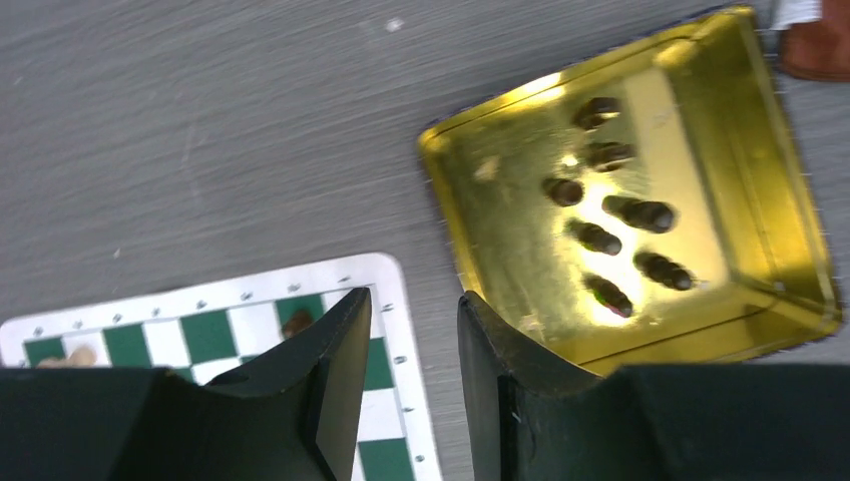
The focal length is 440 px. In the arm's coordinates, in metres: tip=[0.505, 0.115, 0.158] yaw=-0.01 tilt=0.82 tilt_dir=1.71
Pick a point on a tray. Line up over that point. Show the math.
Tray: at (786, 170)
Where the gripper would land: (447, 260)
Gap right in the image ≈ 0.174 m
Gap up in the image ≈ 0.051 m
Image right, in the arm's axes = (cos(yaw), sin(yaw)) = (cos(-0.01), sin(-0.01)) = (1.000, -0.010)
Image up, in the arm's axes = (-sin(yaw), cos(yaw)) = (0.010, 1.000)
Move = gap right × image right + gap up × image up = 0.174 × (1.000, -0.010) + 0.051 × (0.010, 1.000) = (0.175, 0.049) m
Goal = tip + move = (0.505, 0.115) + (0.175, 0.049) = (0.680, 0.164) m
Distance to move = √(0.175² + 0.049²) = 0.182 m
Already lined up (within 0.02 m)? 0.182 ≥ 0.02, so no
